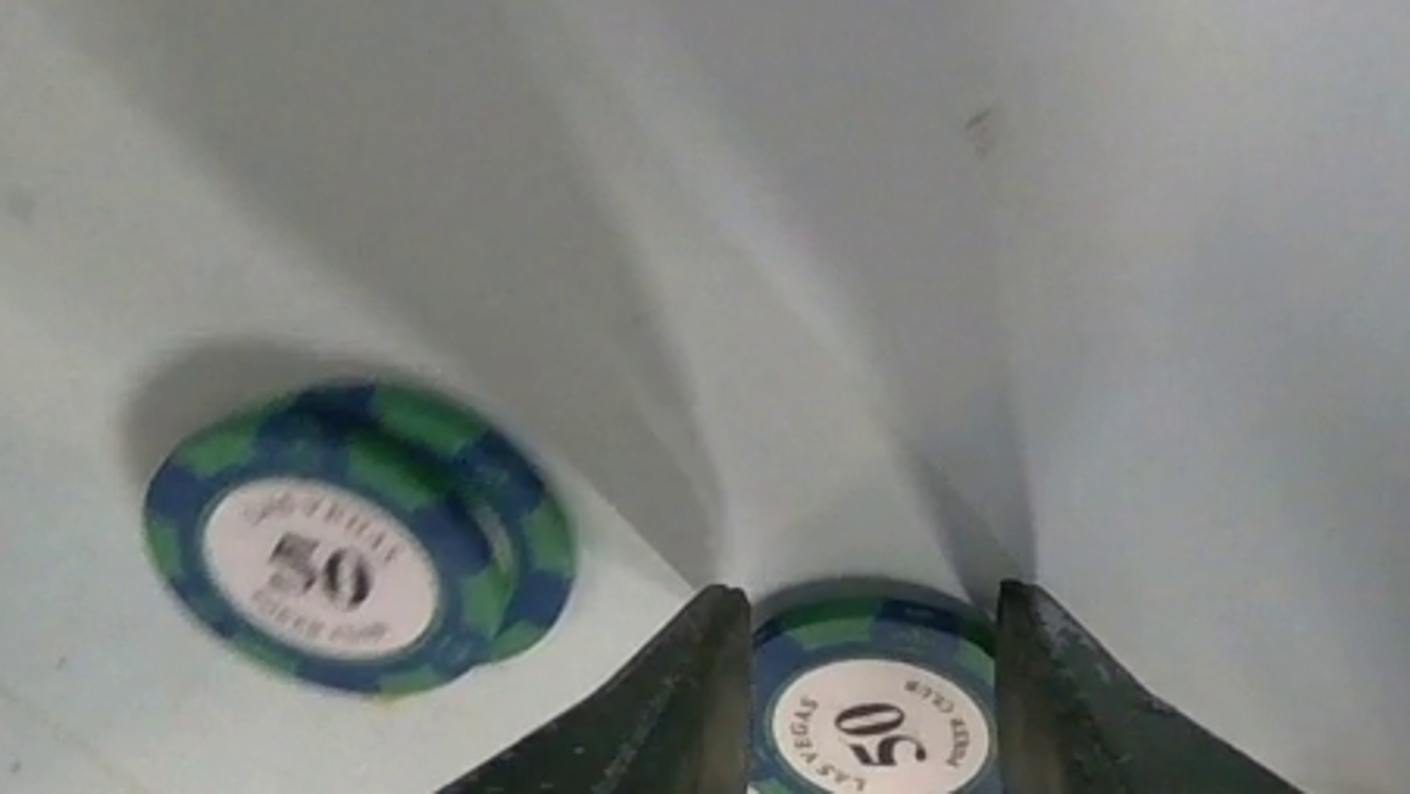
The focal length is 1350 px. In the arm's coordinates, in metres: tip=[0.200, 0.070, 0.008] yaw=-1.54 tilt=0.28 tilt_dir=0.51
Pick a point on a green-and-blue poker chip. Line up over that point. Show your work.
Green-and-blue poker chip: at (880, 745)
Going straight down, the gripper lands at: (872, 616)
Error right in the picture ≈ 0.001 m
Error up in the picture ≈ -0.019 m
Picture right, in the arm's axes = (cos(yaw), sin(yaw)) = (cos(-1.54), sin(-1.54)) = (0.031, -1.000)
Picture up, in the arm's axes = (-sin(yaw), cos(yaw)) = (1.000, 0.031)
Move = error right × picture right + error up × picture up = 0.001 × (0.031, -1.000) + (-0.019) × (1.000, 0.031) = (-0.019, -0.002) m
Target = tip + move = (0.200, 0.070) + (-0.019, -0.002) = (0.181, 0.068) m
Length of the move = √((-0.019)² + (-0.002)²) = 0.019 m
Lined up before the move (within 0.02 m)? 0.019 < 0.02, so yes
